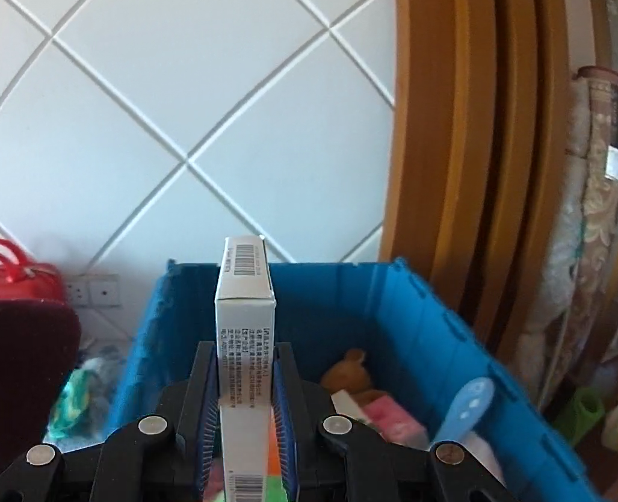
| real distance the blue plastic crate at 445,327 to point 132,415 | 40cm. |
| point 429,419 or point 150,165 in front | Point 429,419. |
| distance camera to the blue plastic crate at 445,327 | 48cm. |
| sensor-to-point 313,466 distance | 7cm. |
| point 444,429 camera distance | 34cm. |
| point 100,281 depth from viewpoint | 76cm. |
| sensor-to-point 412,288 distance | 58cm. |
